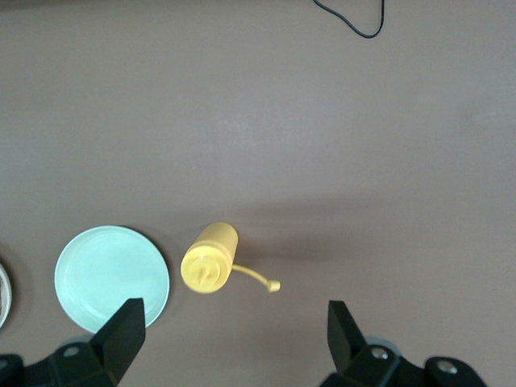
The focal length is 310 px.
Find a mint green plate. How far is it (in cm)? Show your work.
Position in the image: (110, 265)
Endpoints: (55, 284), (167, 271)
Size in pixels = √((167 - 55)² + (284 - 271)²) = 113 px
Physical size ≈ 19.4 cm
Distance from the camera = focal length × physical size / size in pixels = 310 × 19.4 / 113 = 53.2 cm
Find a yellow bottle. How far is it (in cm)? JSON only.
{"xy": [206, 265], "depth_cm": 38.7}
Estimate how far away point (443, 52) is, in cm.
52.5
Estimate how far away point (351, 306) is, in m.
0.567
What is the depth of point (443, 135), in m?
0.538
